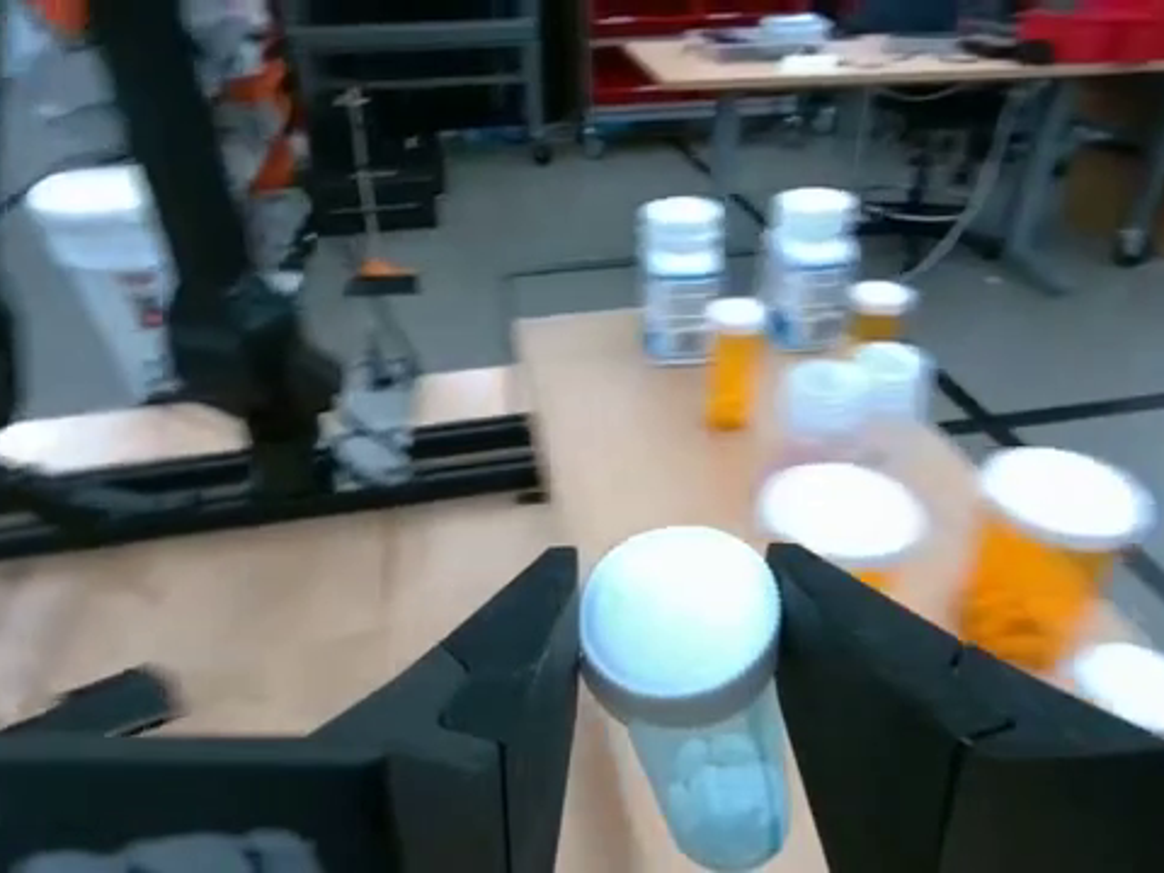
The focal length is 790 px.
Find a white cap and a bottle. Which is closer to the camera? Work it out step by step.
White cap: at (677, 607), depth ≈ 9.8 cm
Bottle: at (677, 219), depth ≈ 40.9 cm
Depths: 9.8 < 40.9
Closer to the camera: white cap
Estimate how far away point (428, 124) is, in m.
3.908
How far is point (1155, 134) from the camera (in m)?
2.717
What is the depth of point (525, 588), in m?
0.089
